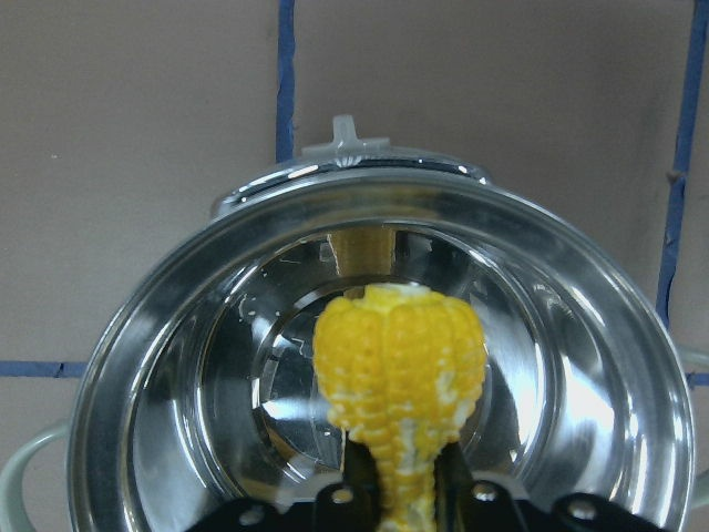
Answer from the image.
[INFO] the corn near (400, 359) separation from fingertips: 3.9 centimetres
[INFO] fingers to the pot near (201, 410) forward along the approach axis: 9.3 centimetres
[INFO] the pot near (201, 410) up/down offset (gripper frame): down 2.4 centimetres
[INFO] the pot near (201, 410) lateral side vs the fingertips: left
